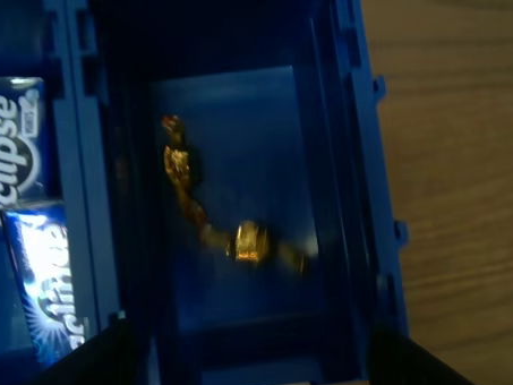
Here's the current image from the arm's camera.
from the fingertips, is the gold candies near [250, 242] under 2 inches away
A: No
B: Yes
-> A
